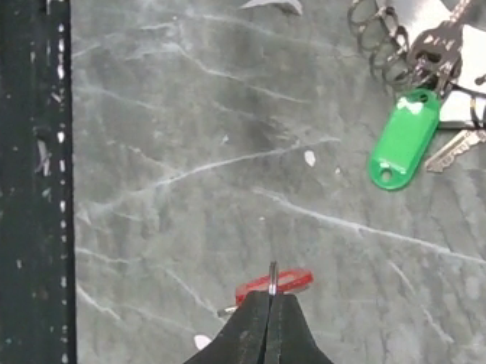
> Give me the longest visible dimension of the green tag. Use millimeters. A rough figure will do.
49
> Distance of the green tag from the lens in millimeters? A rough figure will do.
290
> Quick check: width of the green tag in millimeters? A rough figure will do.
22
